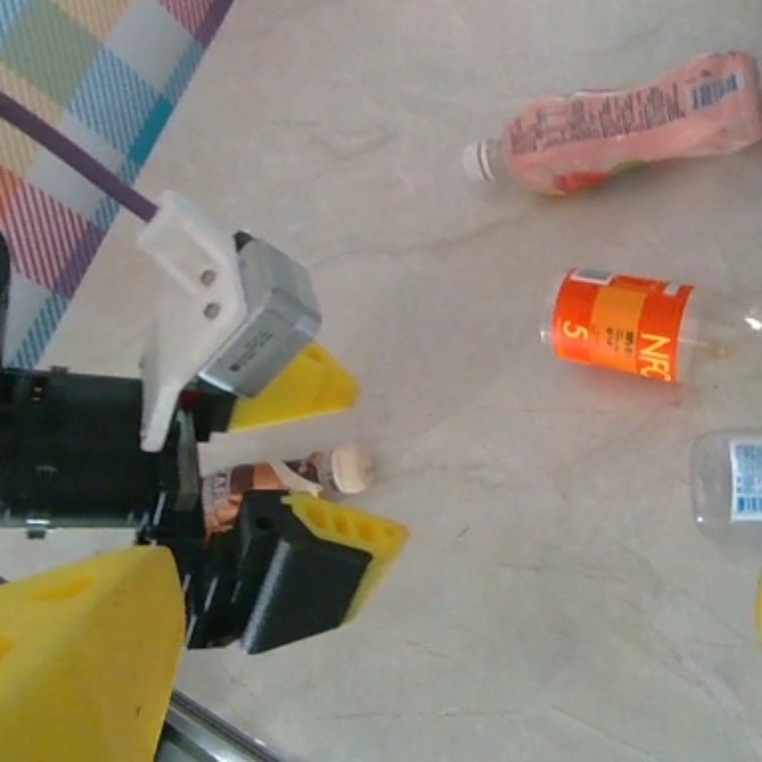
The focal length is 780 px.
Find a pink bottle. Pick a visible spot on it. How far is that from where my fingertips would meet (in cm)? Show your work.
Where the fingertips would meet: at (466, 584), depth ≈ 9.3 cm
Pink bottle: at (571, 142), depth ≈ 52.7 cm
Ahead = object depth - fingertip depth = 52.7 - 9.3 = 43.4 cm
Right of the fingertips ≈ 7.8 cm
Down from the fingertips ≈ -13.4 cm
Total distance = √(ahead² + right² + down²) = √(43.4² + 7.8² + (-13.4)²) = 46.1 cm
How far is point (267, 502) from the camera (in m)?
0.27
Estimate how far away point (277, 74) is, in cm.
81.4
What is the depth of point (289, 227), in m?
0.70
